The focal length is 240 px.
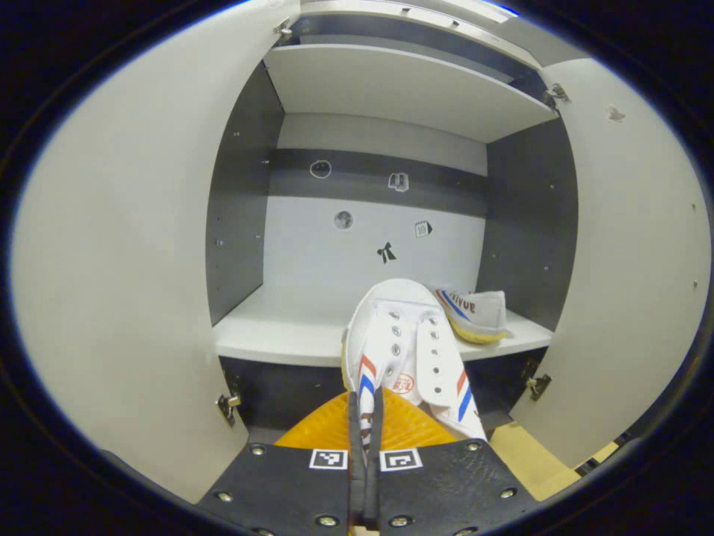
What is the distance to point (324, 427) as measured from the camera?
8.4 centimetres

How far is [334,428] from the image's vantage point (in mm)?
83

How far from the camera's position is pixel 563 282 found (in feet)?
0.86

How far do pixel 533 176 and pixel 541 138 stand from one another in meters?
0.09

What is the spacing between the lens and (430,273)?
482 mm

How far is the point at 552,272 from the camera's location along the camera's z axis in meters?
0.28

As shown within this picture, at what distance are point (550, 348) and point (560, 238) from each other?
0.19 metres

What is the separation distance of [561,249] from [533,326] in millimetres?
149

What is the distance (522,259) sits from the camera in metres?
0.35

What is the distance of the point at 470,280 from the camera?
0.51m

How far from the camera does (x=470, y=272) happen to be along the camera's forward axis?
0.50 metres

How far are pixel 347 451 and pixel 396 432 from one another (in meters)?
0.03

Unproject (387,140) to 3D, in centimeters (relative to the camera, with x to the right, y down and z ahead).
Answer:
(5.6, -27.3, 38.7)

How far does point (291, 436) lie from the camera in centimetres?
7.4

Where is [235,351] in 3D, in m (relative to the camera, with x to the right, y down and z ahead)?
(-0.127, 0.098, 0.211)

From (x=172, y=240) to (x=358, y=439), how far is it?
7.25 inches

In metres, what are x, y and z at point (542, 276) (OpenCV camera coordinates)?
(0.307, 0.015, 0.307)
